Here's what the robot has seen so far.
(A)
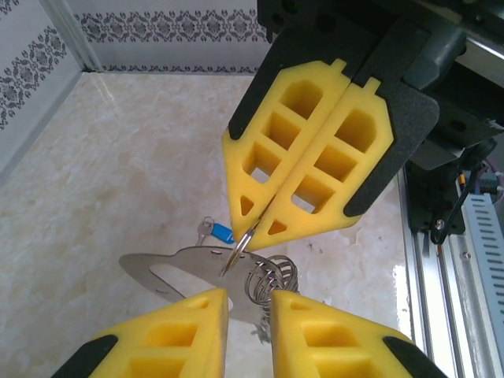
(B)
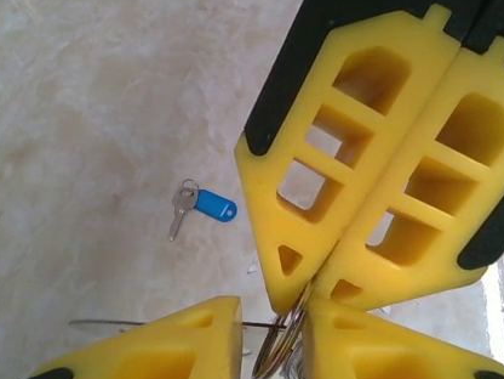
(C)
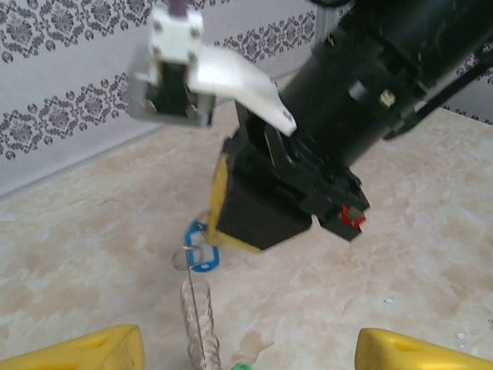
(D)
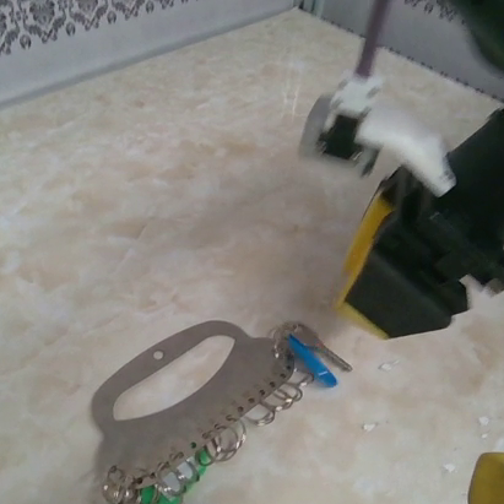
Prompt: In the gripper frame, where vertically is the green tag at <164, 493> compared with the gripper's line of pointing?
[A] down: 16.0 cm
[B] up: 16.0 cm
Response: [A] down: 16.0 cm

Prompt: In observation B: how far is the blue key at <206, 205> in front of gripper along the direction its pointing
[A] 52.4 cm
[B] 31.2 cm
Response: [B] 31.2 cm

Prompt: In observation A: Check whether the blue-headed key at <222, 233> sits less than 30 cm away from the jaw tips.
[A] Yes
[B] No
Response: [B] No

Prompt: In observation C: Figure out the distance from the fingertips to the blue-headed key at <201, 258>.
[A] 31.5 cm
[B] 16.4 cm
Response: [B] 16.4 cm

